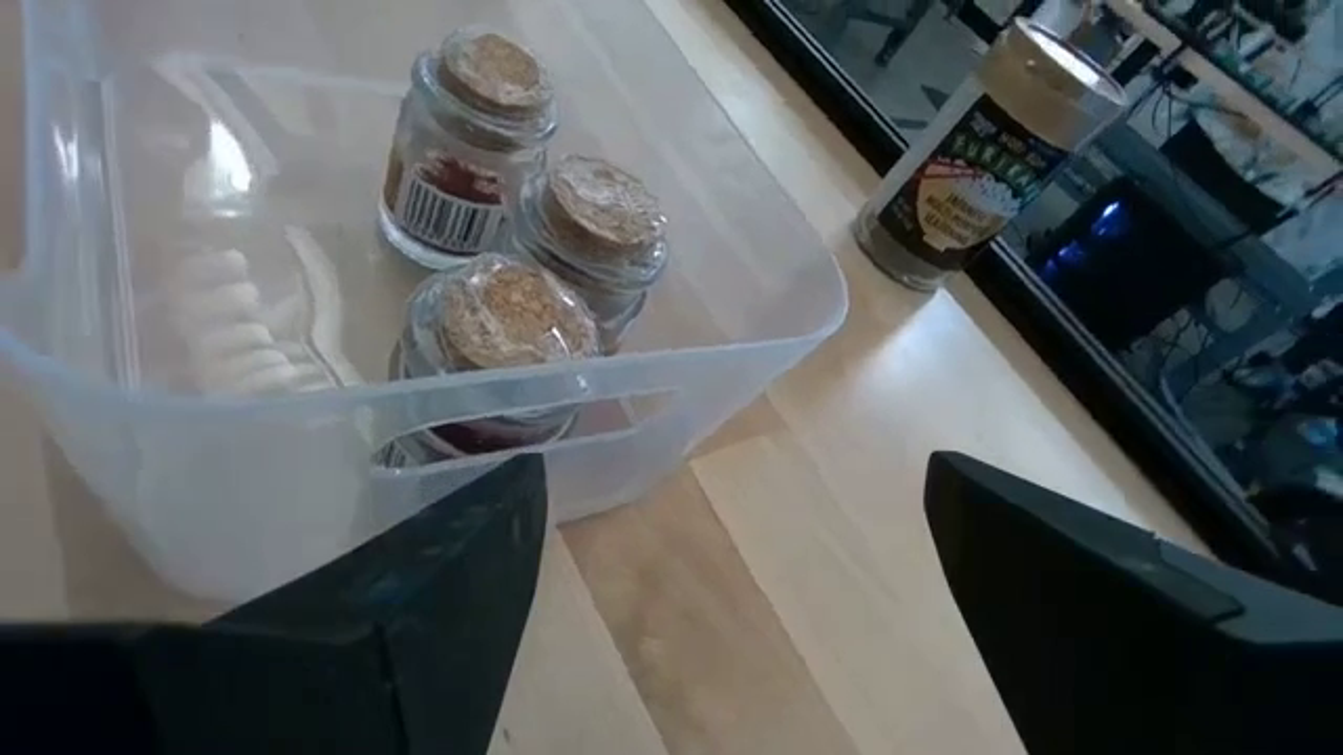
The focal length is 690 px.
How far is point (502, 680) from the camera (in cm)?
8.9
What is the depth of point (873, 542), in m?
0.221
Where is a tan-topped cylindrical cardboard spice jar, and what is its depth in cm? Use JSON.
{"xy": [1033, 105], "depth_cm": 27.0}
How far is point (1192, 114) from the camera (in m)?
2.565
